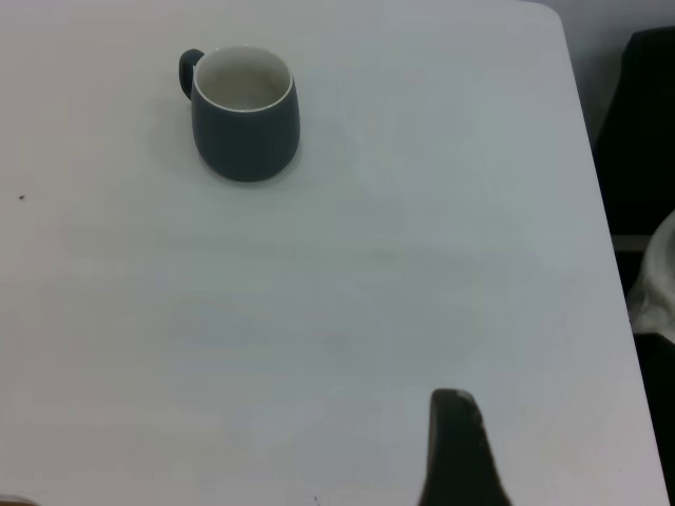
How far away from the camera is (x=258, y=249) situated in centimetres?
54.1

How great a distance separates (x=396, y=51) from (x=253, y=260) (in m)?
0.288

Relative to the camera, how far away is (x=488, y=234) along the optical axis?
0.565 meters

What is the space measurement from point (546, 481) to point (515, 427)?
42 mm

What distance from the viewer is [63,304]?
0.503 meters

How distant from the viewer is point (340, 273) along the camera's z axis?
0.535 metres

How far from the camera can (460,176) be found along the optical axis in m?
0.595

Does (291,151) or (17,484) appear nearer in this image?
(17,484)

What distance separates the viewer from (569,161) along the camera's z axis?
61.3cm

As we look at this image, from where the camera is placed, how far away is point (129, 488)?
0.440m

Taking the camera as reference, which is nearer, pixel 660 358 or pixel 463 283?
pixel 463 283

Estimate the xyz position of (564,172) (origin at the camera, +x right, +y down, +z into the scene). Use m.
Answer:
(0.219, -0.081, 0.606)

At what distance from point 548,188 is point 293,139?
0.239 m

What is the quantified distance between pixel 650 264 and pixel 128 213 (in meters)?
0.596

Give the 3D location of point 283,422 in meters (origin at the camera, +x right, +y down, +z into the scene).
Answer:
(-0.035, 0.120, 0.470)

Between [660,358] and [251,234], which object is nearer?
[251,234]

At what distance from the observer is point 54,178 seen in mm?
560
